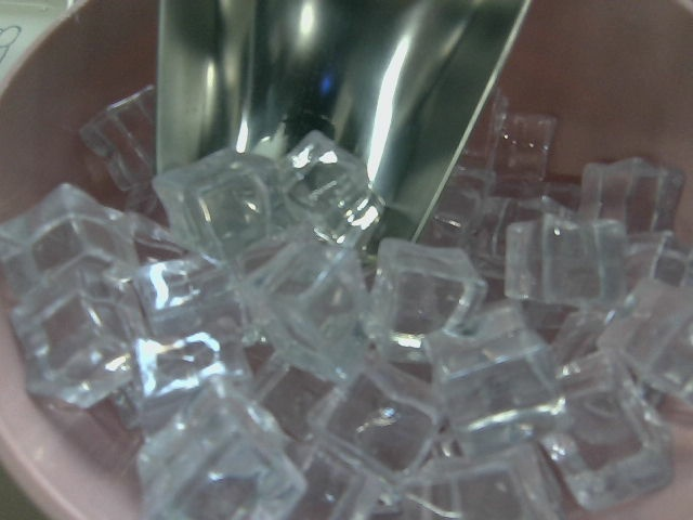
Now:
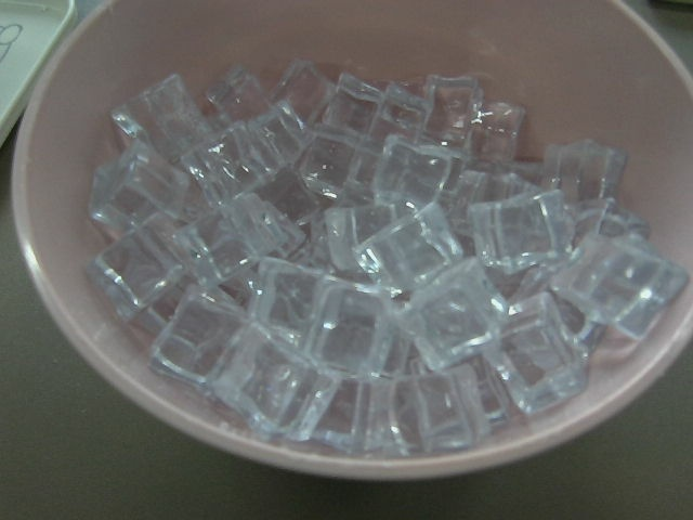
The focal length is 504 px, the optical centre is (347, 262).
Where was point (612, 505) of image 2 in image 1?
out of view
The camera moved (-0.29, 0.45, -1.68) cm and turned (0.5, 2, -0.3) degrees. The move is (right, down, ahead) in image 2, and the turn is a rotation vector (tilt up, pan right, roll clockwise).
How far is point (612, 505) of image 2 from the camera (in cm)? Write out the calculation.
Same point in image 1: out of view, so can't triangulate
Estimated depth ≈ 18.3 cm
